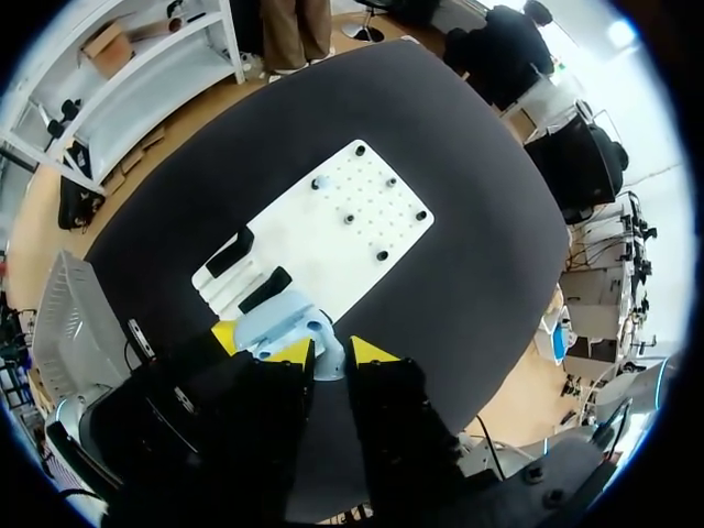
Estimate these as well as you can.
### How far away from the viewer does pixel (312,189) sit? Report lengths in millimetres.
283 mm.

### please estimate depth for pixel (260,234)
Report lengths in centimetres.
26.7 cm.

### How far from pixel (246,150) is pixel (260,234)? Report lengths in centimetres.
12.8 cm.

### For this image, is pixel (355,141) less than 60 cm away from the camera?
Yep.

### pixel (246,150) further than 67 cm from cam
Nope.

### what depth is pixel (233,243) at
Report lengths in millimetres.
242 mm.

